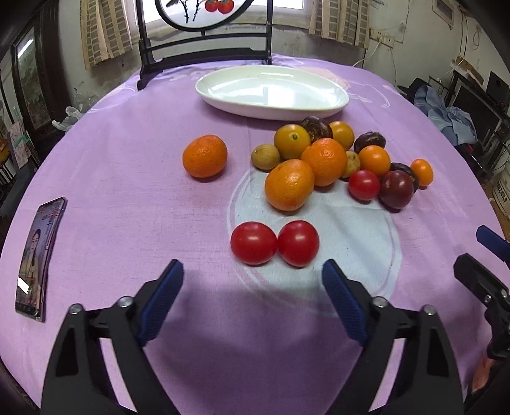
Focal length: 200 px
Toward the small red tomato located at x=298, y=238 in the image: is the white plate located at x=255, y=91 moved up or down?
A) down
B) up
A
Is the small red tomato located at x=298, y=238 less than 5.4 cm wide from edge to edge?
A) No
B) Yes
B
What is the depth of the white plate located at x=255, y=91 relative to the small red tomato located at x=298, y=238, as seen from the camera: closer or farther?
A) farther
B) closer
A
